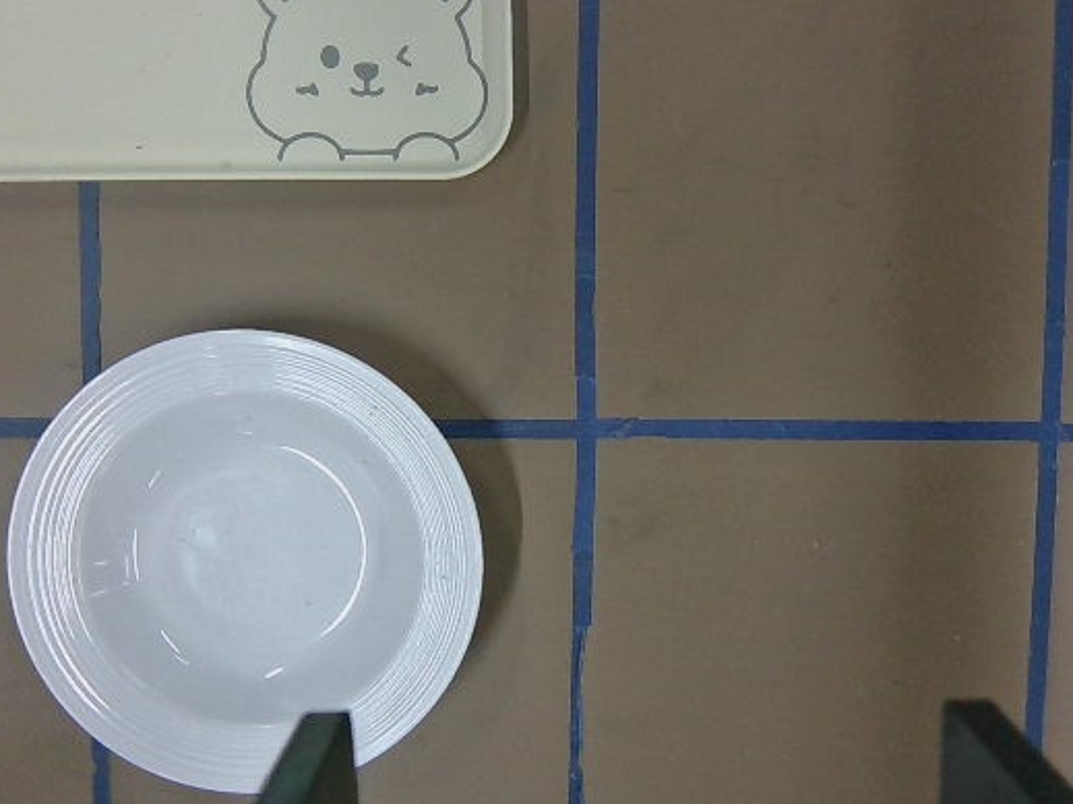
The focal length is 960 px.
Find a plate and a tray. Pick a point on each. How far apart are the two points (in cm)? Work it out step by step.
Plate: pixel (242, 550), depth ≈ 48.1 cm
Tray: pixel (127, 29), depth ≈ 46.3 cm
Gap across the image ≈ 26.0 cm
Depth gap = 48.1 − 46.3 = 1.8 cm
Total distance = √(gap across the image² + depth gap²) = √(26.0² + 1.8²) = 26.1 cm
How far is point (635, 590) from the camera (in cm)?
49.4
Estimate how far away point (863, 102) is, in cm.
47.8
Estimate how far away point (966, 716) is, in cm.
14.0
